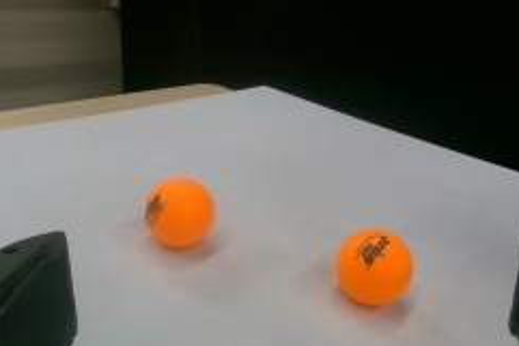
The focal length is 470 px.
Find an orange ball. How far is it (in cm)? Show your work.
Position in the image: (373, 263)
Edge pixels: (346, 240), (400, 293)
Span in the image = √((400 - 346)² + (293 - 240)²) = 76 px
Actual span ≈ 3.7 cm
Distance = focal length · actual span / span in the image = 470 · 3.7 / 76 = 22.9 cm
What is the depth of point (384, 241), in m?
0.233
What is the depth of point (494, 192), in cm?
41.5
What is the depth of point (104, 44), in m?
1.639
